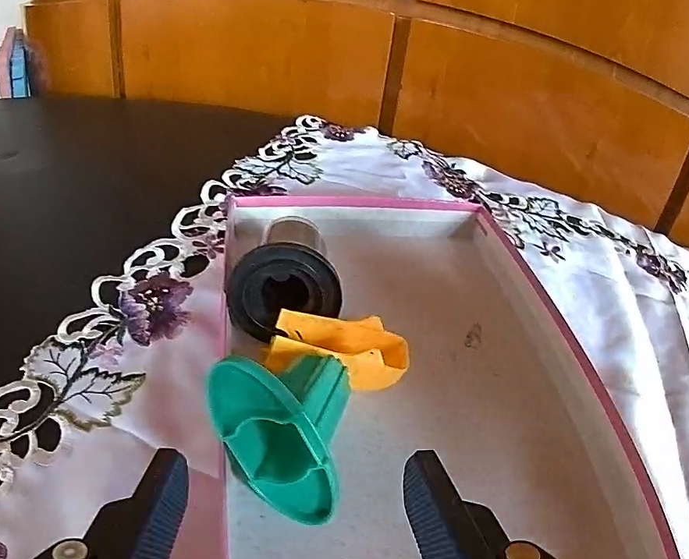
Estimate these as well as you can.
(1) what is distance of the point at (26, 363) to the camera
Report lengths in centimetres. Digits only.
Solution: 22.4
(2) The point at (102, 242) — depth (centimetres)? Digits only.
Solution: 32.1
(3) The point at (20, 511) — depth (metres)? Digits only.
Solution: 0.156
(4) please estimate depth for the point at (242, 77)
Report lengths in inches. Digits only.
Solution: 22.5
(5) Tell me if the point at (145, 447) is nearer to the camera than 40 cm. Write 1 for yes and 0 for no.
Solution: 1
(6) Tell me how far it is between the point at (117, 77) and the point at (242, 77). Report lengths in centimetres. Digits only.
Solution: 20.3
